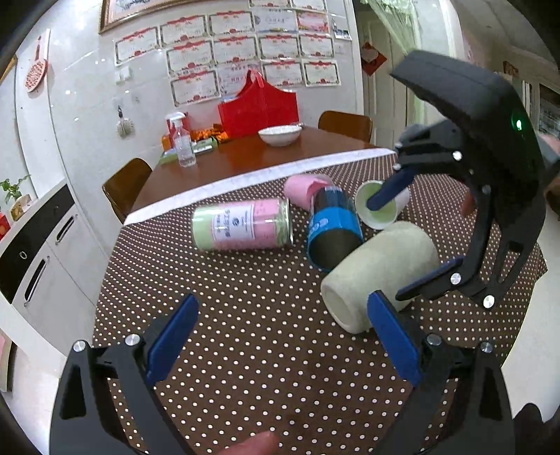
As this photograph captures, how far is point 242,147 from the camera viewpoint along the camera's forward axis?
82.5 centimetres

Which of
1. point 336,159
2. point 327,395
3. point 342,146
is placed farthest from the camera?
point 342,146

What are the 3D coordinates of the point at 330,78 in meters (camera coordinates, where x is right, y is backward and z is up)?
(0.340, -1.199, 1.093)

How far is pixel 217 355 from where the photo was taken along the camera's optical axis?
0.186m

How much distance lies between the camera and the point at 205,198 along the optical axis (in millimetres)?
470

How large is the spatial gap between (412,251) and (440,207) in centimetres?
27.0

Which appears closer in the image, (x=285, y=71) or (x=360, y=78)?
(x=285, y=71)

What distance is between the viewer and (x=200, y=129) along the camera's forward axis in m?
1.099

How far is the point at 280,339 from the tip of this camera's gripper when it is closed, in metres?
0.095

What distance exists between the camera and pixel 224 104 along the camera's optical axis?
3.028 ft

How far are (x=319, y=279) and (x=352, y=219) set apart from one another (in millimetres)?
81

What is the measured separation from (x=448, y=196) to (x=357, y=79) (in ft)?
4.689

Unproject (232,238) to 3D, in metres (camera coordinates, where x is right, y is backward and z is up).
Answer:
(-0.063, -0.273, -0.005)

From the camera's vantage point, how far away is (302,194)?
33.8 centimetres

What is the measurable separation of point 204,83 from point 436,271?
52.83 inches

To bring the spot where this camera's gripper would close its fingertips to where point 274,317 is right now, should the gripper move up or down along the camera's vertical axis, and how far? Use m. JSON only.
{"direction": "down", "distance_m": 0.054}

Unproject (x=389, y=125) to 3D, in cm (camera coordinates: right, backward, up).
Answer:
(124.4, -203.6, 125.9)

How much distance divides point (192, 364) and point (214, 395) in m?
0.042

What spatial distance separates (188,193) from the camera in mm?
508

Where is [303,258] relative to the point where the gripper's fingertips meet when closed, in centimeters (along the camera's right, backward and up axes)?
(3.0, -15.4, 0.2)

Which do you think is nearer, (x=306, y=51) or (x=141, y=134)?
(x=141, y=134)

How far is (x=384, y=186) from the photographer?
0.180 m

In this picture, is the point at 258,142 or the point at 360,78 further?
the point at 360,78

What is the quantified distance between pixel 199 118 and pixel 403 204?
1195mm

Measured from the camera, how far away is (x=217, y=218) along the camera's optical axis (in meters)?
0.272

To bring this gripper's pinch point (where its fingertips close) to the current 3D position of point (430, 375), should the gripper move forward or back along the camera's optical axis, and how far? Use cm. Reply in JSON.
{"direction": "back", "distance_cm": 8.4}

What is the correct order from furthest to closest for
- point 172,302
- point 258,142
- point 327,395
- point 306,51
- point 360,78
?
point 360,78 > point 306,51 > point 258,142 > point 172,302 > point 327,395
